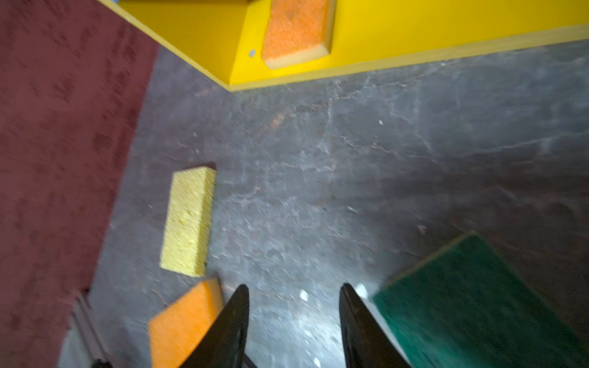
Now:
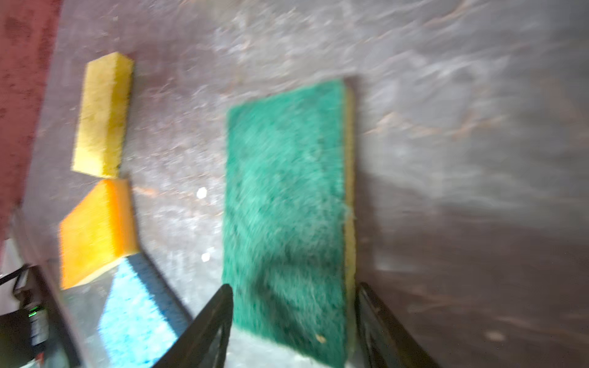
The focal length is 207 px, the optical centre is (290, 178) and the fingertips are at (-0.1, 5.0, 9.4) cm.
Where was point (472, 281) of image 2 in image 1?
out of view
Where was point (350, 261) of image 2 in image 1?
out of view
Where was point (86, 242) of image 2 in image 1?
[183, 344]
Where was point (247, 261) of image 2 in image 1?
out of view
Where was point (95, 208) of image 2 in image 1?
[193, 310]
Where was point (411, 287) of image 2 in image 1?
out of view
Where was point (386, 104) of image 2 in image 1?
[488, 228]
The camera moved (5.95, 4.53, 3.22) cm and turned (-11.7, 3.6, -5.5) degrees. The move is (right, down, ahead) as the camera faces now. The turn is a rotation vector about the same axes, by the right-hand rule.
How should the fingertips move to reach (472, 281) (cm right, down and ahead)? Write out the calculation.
Same point in image 1: out of view, so can't triangulate
Depth: about 8.0 cm
Right of the camera: about 7.1 cm
Down from the camera: about 3.7 cm
Offset = (right, down, depth) - fingertips = (7.1, 3.7, 8.0) - (-0.1, 5.0, 9.4) = (7.2, -1.3, -1.4) cm
Between the fingers? no
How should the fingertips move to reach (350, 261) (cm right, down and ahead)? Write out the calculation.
Same point in image 1: out of view, so can't triangulate
Depth: about 9.3 cm
Right of the camera: about 2.7 cm
Down from the camera: about 3.5 cm
Offset = (right, down, depth) - fingertips = (2.7, 3.5, 9.3) - (-0.1, 5.0, 9.4) = (2.8, -1.5, -0.1) cm
Between the fingers? maybe
